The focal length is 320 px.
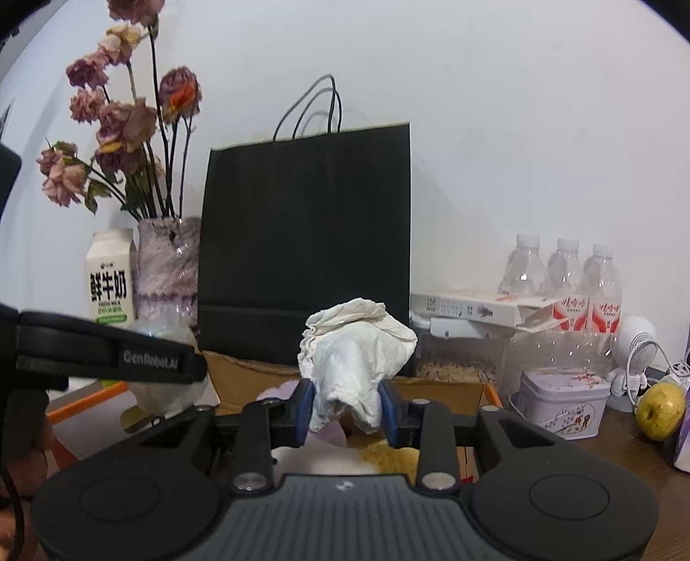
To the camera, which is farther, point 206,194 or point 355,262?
point 206,194

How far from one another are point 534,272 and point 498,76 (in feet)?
0.989

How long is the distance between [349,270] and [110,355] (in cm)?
25.5

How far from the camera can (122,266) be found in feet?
1.181

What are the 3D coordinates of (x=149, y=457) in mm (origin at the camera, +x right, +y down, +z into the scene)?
(-44, 33, 57)

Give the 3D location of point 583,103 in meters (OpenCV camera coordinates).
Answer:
(0.372, -0.327, 0.315)

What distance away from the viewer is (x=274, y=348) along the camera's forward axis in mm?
351

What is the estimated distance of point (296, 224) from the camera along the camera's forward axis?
32.9 cm

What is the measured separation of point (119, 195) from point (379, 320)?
0.438 meters

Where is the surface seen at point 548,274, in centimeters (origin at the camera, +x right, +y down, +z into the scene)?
(27.4, -5.1, 36.9)

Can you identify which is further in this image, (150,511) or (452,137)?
(452,137)

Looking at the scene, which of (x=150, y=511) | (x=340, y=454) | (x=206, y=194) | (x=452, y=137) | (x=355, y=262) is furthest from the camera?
(x=452, y=137)

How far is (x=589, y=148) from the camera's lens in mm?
330

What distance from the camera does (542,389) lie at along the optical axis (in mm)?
283

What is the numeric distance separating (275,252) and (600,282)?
42.2cm

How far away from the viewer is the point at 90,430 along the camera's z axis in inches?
7.62

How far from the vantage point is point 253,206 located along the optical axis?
1.111 feet

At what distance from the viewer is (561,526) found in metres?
0.036

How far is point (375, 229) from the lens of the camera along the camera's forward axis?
1.006 feet

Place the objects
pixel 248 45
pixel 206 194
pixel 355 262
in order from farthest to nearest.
pixel 248 45, pixel 206 194, pixel 355 262

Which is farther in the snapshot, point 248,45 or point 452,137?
point 248,45

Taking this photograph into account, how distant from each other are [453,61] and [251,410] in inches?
20.49

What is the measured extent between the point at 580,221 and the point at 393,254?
302 millimetres
